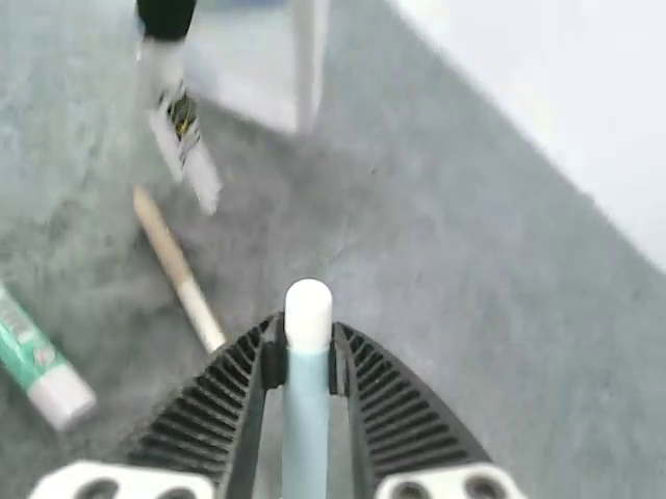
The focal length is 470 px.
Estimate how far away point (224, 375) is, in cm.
10.4
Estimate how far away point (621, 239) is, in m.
0.425
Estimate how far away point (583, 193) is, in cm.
44.0
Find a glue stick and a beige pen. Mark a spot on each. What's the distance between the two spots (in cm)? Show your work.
Glue stick: pixel (306, 431), depth ≈ 12.8 cm
Beige pen: pixel (172, 259), depth ≈ 26.7 cm
Difference in the image plane ≈ 9.7 cm
Depth difference = 26.7 - 12.8 = 13.9 cm
Total distance = √(difference in the image plane² + depth difference²) = √(9.7² + 13.9²) = 16.9 cm
